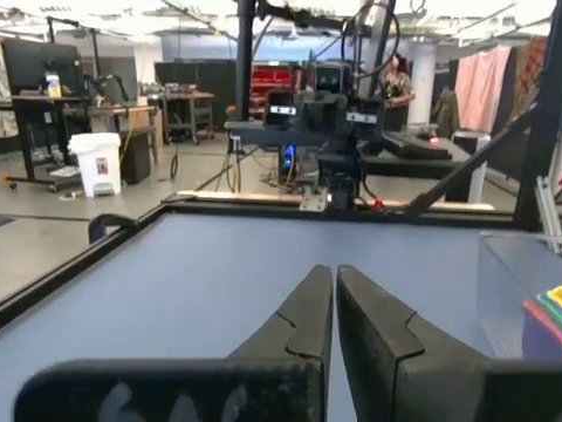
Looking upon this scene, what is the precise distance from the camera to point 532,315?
275 millimetres

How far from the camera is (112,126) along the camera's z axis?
483.6 centimetres

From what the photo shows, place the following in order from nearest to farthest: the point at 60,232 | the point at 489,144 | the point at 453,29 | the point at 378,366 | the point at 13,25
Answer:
the point at 378,366 < the point at 489,144 < the point at 60,232 < the point at 453,29 < the point at 13,25

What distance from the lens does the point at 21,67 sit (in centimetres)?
441.4

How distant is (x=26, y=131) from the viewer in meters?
4.626

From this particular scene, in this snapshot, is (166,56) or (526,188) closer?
(526,188)

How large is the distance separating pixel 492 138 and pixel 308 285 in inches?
30.17

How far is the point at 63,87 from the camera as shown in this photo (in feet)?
15.285

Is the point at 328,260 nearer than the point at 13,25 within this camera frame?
Yes

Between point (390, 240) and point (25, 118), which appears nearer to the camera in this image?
point (390, 240)

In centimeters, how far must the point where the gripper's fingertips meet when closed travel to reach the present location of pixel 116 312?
40.1

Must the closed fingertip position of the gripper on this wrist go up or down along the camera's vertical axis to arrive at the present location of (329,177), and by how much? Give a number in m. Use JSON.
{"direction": "up", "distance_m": 0.086}

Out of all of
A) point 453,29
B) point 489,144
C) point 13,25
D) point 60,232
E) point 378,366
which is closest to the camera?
point 378,366

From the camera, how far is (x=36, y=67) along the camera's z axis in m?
4.500

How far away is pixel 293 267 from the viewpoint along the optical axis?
0.571 metres

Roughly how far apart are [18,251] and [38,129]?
2.556 meters

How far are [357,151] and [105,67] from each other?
5403mm

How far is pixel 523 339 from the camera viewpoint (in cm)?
29.6

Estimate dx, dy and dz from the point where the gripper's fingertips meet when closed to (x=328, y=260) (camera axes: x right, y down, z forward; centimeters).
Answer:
(6.0, 5.8, 48.7)

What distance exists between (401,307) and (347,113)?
51.5 centimetres

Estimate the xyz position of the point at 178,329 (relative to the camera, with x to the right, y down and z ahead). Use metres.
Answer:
(-0.108, 0.126, 0.407)

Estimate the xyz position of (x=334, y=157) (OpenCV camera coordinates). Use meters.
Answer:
(0.101, -0.100, 0.709)

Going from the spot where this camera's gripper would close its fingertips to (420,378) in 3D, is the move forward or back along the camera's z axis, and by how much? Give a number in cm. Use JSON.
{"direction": "back", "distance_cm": 5.9}

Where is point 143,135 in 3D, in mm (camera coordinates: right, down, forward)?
(-1740, -959, 4909)

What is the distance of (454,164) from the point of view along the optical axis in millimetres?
1170

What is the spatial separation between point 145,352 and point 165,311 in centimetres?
7.4

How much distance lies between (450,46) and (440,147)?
3.882 metres
